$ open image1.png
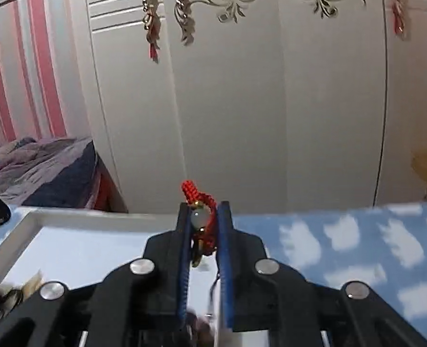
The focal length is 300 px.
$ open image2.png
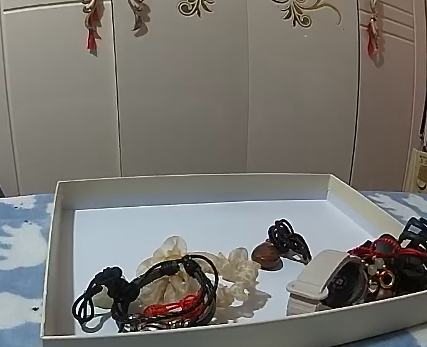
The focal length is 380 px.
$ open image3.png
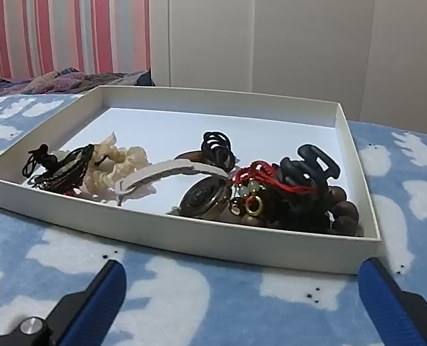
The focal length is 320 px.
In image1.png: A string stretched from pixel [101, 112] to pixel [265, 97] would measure 65.6 centimeters.
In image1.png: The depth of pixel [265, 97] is 103.4 centimeters.
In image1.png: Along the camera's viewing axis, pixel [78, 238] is 42.3 centimeters out.
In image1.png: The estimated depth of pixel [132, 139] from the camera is 116.7 centimeters.
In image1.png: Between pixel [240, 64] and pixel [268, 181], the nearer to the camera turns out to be pixel [240, 64].
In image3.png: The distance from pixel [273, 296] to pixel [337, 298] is 4.0 centimeters.
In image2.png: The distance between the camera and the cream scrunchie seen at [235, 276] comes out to 26.0 centimeters.
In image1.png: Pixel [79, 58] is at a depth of 102.8 centimeters.
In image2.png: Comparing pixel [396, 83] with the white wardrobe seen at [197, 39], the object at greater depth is pixel [396, 83].
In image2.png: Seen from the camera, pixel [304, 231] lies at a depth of 39.5 centimeters.
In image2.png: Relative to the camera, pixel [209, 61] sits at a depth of 112.2 centimeters.
